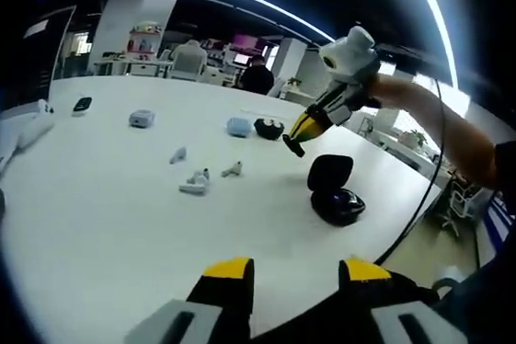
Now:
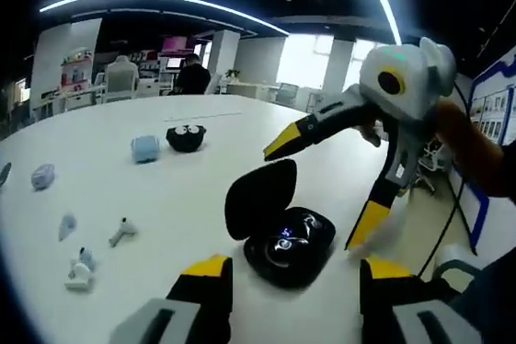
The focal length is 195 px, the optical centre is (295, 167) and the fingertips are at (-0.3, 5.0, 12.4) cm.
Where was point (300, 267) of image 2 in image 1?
[340, 216]
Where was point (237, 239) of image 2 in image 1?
[313, 193]
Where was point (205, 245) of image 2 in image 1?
[287, 200]
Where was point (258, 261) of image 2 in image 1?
[317, 206]
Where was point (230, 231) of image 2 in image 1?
[309, 186]
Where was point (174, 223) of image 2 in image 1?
[268, 177]
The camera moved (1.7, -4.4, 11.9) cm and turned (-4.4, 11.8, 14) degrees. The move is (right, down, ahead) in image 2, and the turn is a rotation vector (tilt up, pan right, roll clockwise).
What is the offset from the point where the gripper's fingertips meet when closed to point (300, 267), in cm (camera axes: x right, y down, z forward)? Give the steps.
In image 1: (340, 216)
Lens distortion: too large to triangulate
Depth by eye ≈ 13.0 cm
Right of the camera ≈ 0.4 cm
Down from the camera ≈ 7.3 cm
From the fingertips = (right, down, depth) - fingertips = (0.4, 7.3, 13.0) - (-0.3, 5.0, 12.4) = (0.7, 2.3, 0.6) cm
Between the fingers? no
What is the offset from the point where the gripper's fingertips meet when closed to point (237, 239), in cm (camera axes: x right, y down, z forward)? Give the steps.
In image 1: (313, 193)
Lens distortion: too large to triangulate
Depth by eye ≈ 14.3 cm
Right of the camera ≈ -4.6 cm
Down from the camera ≈ 5.7 cm
From the fingertips = (right, down, depth) - fingertips = (-4.6, 5.7, 14.3) - (-0.3, 5.0, 12.4) = (-4.3, 0.7, 1.9) cm
Between the fingers? no
